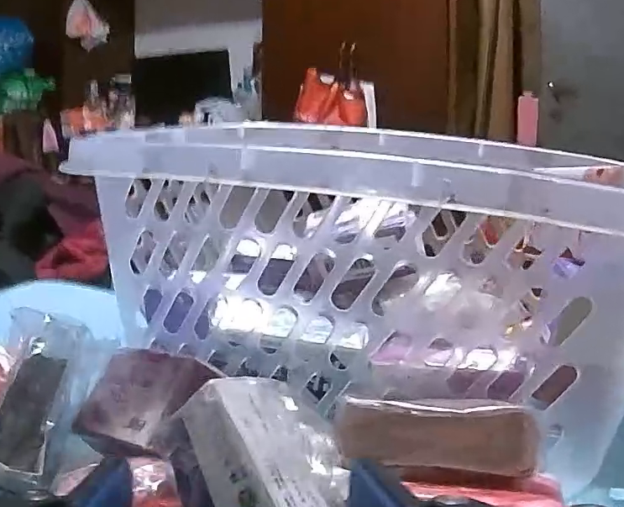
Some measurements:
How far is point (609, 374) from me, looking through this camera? 8.3 inches.
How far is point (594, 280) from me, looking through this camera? 7.8 inches.
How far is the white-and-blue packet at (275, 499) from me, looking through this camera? 4.7 inches.
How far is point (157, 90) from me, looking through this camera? 119.1 inches.
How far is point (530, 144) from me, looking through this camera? 98.3 inches.
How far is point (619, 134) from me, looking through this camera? 91.0 inches.
